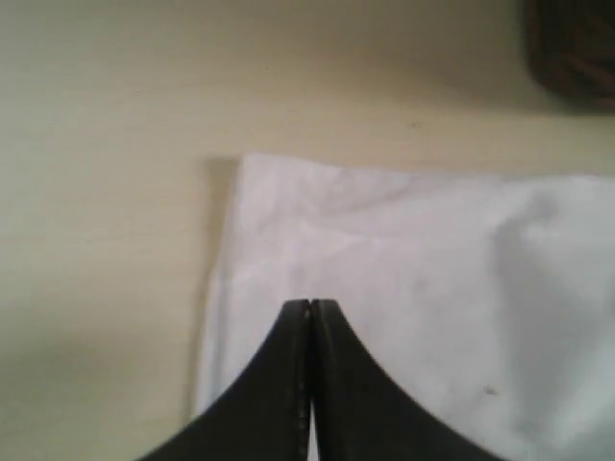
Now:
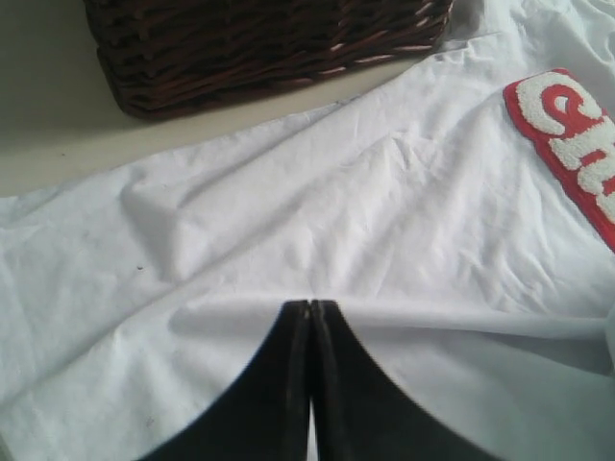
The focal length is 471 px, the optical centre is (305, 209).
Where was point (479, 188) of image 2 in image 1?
out of view
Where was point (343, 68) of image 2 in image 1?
out of view
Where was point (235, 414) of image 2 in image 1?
on the gripper
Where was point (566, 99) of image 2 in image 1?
out of view
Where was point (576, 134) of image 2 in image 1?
out of view
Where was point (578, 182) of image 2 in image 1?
out of view
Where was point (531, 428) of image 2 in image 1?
out of view
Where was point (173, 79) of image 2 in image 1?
out of view
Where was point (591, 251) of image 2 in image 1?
out of view
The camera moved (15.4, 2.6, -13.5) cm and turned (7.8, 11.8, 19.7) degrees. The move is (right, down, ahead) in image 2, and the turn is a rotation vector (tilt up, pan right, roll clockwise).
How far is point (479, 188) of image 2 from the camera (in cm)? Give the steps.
Match in image 1: out of view, so can't triangulate
Estimated depth ~ 32.7 cm
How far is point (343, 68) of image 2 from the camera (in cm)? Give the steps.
Match in image 1: out of view, so can't triangulate
Estimated depth ~ 37.6 cm
